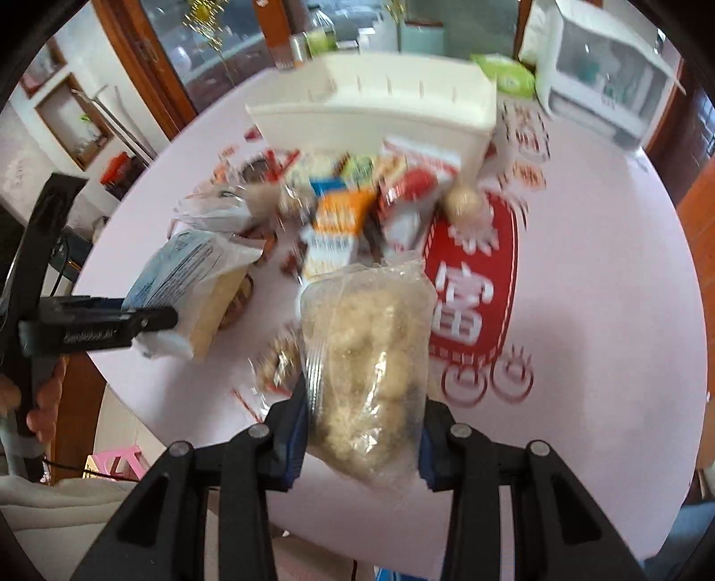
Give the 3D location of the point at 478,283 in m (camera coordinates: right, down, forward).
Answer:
(0.110, -0.022, 0.232)

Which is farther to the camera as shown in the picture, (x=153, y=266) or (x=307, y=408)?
(x=153, y=266)

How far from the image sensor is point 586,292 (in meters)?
0.213

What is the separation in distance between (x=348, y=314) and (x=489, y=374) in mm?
161

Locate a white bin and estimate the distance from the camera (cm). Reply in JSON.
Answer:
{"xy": [380, 107], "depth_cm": 22.3}

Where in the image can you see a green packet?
[505, 72]

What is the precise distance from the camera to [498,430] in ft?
0.598

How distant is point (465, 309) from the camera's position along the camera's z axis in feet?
0.737

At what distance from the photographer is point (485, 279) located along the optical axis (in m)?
0.232

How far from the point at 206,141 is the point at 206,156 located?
71 millimetres

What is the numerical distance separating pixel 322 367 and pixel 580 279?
0.284 metres

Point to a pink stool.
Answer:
(116, 465)

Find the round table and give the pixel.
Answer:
(603, 267)

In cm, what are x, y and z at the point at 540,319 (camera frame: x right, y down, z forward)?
(16.8, 1.1, 21.1)

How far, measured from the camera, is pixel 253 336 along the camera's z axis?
239 millimetres

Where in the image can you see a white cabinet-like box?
[603,90]

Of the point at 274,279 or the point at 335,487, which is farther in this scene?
the point at 274,279

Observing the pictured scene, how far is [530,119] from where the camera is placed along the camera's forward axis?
0.338 meters

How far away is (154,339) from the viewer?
0.172 metres

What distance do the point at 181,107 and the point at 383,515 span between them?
60.50 inches

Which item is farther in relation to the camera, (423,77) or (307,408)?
(423,77)

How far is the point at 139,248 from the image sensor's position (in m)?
0.319
